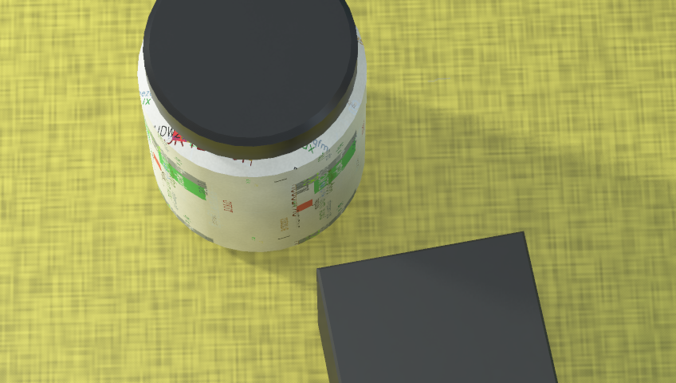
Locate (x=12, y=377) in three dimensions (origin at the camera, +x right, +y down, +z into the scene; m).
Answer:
(-0.103, 0.059, 0.890)

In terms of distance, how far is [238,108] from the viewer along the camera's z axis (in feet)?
2.690

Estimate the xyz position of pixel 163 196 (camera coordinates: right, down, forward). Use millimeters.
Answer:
(-56, 2, 902)

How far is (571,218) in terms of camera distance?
90.8 cm

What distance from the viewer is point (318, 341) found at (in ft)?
2.932

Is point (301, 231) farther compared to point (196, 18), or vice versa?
point (301, 231)

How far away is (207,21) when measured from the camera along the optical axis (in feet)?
2.721

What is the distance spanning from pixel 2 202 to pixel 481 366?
6.98 inches

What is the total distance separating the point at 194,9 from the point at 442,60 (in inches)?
4.87

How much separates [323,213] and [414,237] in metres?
0.037

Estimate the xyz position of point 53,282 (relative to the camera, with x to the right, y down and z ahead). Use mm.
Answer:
(-92, 29, 901)

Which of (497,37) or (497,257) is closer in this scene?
(497,257)

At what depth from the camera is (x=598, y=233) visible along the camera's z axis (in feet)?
2.972

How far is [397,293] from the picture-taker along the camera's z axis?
839 millimetres

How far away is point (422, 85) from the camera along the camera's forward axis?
924 mm

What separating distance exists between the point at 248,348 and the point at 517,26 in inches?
5.60

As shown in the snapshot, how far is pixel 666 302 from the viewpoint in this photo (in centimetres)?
89.8

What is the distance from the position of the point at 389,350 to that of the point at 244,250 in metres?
0.083

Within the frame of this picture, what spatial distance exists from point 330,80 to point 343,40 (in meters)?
0.014

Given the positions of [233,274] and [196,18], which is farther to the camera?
[233,274]

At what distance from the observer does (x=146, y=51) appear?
827 millimetres
